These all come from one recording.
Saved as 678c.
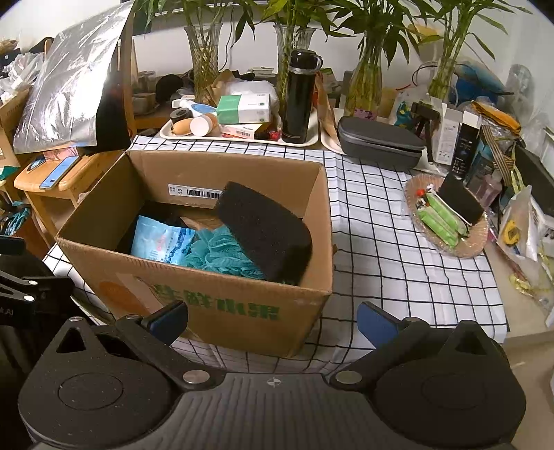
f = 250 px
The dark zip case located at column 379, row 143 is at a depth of 516 mm.
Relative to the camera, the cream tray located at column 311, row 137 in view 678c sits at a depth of 630 mm.
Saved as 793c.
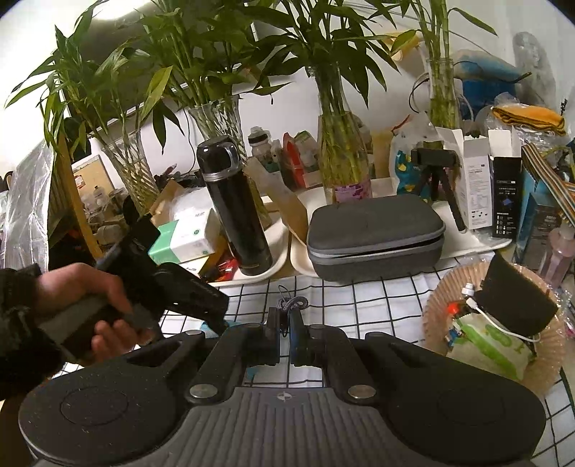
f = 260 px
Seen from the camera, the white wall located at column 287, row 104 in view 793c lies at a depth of 899 mm.
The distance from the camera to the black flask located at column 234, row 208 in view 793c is 402 mm.
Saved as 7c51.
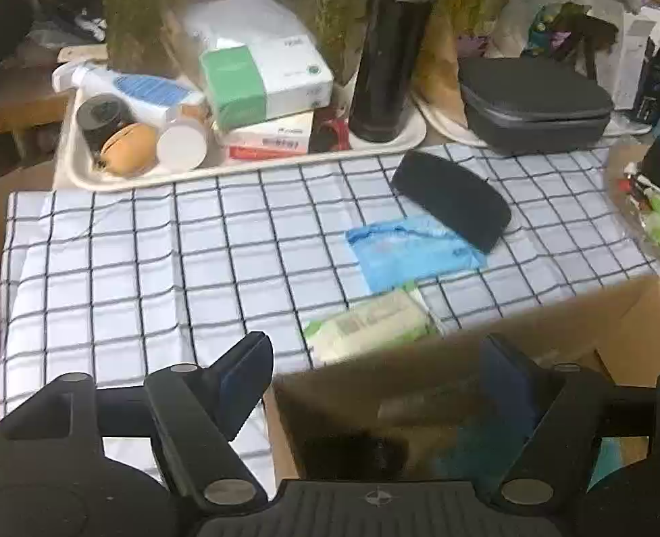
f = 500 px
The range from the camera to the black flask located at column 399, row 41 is 479 mm.
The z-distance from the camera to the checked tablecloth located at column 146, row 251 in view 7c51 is 455 mm.
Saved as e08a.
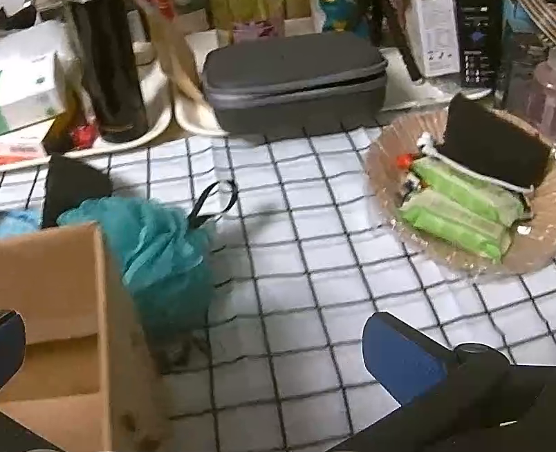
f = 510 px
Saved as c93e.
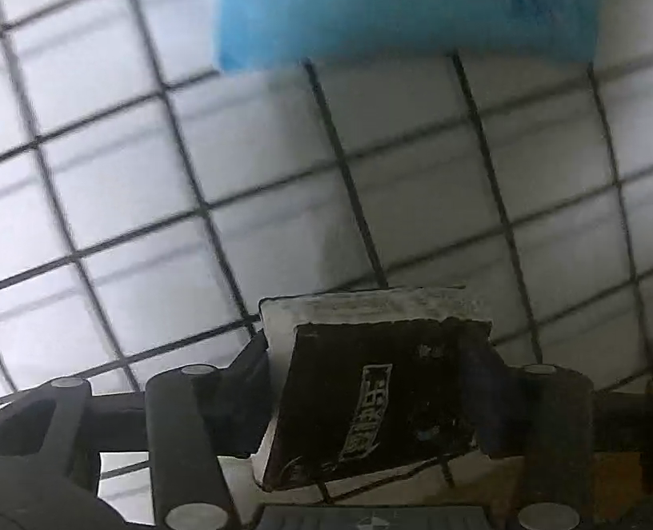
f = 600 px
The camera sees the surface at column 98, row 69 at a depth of 195 mm.
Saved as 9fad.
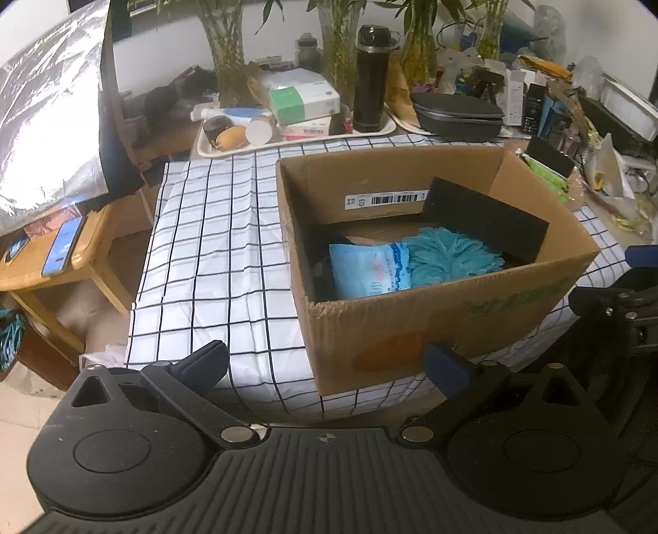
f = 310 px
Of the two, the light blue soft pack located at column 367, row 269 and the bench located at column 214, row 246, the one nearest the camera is the light blue soft pack.
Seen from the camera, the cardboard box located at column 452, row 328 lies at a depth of 212 mm.
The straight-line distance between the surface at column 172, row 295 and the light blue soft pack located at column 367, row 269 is 253 mm.
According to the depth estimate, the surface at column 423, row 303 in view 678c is 350 mm from the camera.
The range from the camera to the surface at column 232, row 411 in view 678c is 45 mm.
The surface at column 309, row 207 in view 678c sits 304 mm from the camera.
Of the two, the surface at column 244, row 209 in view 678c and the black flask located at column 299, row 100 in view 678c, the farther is the black flask located at column 299, row 100 in view 678c.
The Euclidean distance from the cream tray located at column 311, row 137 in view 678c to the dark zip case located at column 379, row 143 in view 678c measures 185 mm.
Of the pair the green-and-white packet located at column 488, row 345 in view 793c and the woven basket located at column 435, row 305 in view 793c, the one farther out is the woven basket.
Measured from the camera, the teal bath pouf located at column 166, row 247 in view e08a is 373 mm away.
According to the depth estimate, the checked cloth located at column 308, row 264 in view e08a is 456 mm from the camera.
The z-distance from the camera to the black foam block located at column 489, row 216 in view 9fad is 262 mm.
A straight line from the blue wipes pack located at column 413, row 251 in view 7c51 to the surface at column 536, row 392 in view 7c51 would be 377 mm long.
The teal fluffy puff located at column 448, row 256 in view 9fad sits 273 mm from the camera.
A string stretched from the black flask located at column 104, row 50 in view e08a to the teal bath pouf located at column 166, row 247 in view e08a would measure 280 mm.
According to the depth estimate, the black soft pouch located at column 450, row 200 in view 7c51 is 495 mm from the camera.
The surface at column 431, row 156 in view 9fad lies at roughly 277 mm from the camera.
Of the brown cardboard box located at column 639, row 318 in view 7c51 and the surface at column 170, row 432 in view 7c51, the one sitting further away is the brown cardboard box located at column 639, row 318 in view 7c51.
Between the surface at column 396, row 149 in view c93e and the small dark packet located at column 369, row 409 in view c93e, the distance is 107 mm.
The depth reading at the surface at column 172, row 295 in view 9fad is 358 mm.
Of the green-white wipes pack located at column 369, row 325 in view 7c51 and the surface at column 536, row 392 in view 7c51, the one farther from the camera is the green-white wipes pack located at column 369, row 325 in view 7c51.
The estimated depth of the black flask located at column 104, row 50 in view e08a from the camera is 525 mm.
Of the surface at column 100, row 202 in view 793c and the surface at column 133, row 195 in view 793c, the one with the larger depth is the surface at column 100, row 202 in view 793c.
